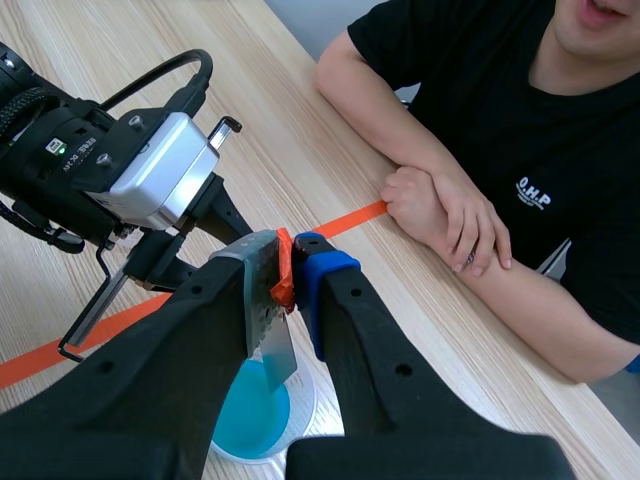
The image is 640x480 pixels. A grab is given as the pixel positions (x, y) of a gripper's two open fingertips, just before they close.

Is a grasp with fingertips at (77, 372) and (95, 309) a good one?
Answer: No

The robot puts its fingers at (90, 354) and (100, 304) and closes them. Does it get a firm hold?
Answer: No

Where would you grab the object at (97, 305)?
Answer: [[72, 316], [118, 340]]

